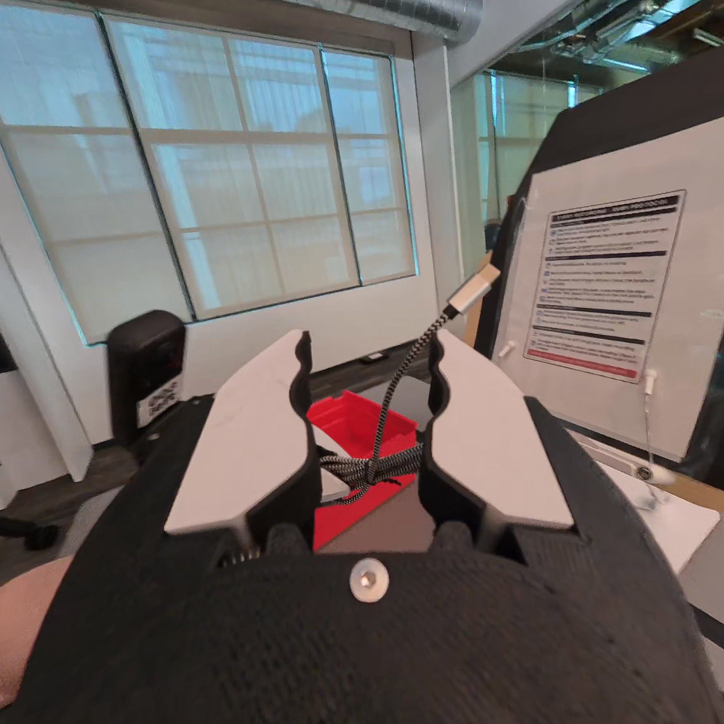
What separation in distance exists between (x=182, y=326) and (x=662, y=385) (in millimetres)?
401

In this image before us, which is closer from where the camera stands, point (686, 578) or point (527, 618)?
point (527, 618)

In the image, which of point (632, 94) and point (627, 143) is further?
point (632, 94)

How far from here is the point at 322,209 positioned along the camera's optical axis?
119.74 inches

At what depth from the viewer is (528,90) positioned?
386.5 cm

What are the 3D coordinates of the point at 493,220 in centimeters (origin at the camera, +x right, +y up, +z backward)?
(143.2, 154.5, -346.4)

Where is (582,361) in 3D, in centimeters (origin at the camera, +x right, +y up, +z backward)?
(24.1, 0.1, -35.0)

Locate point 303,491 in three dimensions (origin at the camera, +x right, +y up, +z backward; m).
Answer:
(-0.013, -0.028, -0.073)

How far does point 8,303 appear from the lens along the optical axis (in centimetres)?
200.2

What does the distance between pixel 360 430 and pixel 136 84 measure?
3.048m

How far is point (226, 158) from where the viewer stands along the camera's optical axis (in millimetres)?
2609

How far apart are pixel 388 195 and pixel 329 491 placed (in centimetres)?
360.2

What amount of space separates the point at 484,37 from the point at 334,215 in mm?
1830

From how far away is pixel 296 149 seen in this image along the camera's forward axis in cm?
283.0

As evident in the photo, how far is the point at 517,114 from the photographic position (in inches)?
152.93

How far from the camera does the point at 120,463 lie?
231.0cm

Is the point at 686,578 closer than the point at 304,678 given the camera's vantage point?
No

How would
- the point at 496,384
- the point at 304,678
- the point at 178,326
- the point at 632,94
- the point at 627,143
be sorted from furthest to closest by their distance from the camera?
the point at 632,94
the point at 627,143
the point at 178,326
the point at 496,384
the point at 304,678

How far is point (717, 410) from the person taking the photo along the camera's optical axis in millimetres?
259

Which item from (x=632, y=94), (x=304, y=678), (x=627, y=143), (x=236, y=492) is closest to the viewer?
(x=304, y=678)

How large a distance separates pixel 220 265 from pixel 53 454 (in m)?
1.688

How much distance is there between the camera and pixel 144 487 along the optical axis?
7.1 cm

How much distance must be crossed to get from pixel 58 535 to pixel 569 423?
7.625ft
